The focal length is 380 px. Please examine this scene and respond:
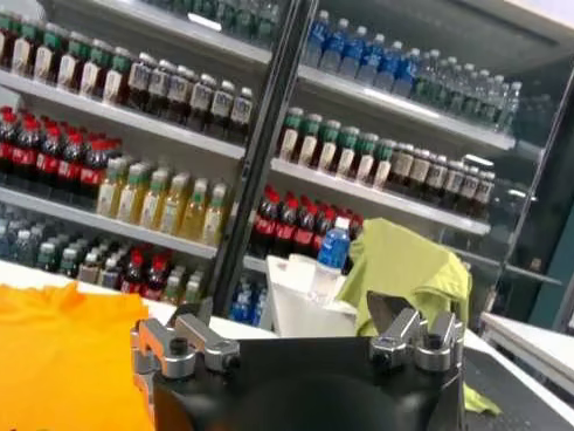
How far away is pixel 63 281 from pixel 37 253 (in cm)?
87.4

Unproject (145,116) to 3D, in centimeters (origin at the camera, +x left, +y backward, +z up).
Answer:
(46.7, -125.4, 32.5)

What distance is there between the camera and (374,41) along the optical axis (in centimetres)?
136.7

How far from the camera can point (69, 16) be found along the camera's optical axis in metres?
1.475

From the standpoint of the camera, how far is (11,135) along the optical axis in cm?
121.5

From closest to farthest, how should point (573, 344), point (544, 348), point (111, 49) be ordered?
point (544, 348) → point (573, 344) → point (111, 49)

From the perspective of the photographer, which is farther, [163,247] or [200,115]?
[163,247]

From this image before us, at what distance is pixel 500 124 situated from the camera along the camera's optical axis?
146.3cm

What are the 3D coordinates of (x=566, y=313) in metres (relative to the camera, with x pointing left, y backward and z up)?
(-1.648, -2.250, -0.575)

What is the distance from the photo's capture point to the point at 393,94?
1398 millimetres

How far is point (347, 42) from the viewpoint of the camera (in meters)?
1.345

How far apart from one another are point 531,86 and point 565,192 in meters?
1.236

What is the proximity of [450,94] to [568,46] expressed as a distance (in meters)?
0.416

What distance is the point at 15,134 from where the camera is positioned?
3.997 ft

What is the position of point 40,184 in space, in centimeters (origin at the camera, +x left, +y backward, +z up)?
(82.0, -125.4, 10.3)

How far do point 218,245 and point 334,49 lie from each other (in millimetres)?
799

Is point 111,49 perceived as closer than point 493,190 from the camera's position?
Yes

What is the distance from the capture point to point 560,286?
7.523 ft

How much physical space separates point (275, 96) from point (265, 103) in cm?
4.3

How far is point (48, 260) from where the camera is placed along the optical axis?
4.203ft

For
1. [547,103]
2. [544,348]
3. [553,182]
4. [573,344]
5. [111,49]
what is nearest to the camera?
[544,348]

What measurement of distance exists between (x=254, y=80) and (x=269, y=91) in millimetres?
366

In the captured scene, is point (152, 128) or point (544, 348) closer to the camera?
point (544, 348)
